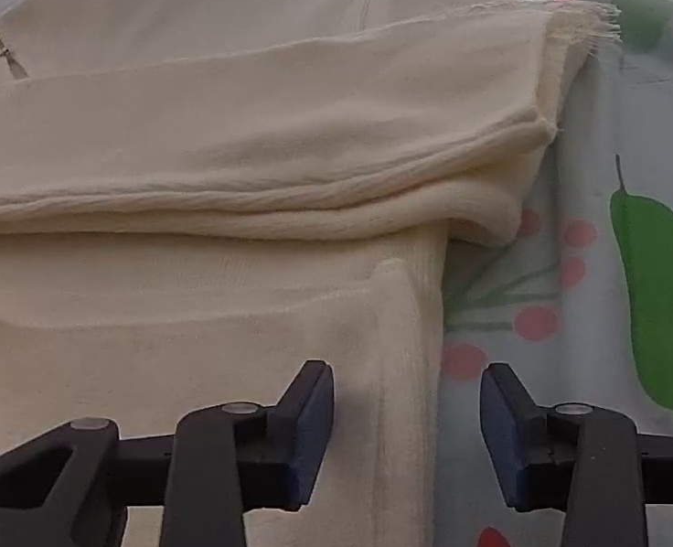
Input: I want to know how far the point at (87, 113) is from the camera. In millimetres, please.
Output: 291
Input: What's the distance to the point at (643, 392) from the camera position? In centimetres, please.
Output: 16.4
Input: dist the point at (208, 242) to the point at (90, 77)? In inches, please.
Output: 5.5
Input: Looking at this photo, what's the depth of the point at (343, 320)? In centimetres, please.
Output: 18.7
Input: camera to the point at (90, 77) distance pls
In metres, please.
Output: 0.311
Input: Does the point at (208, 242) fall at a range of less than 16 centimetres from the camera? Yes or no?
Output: no
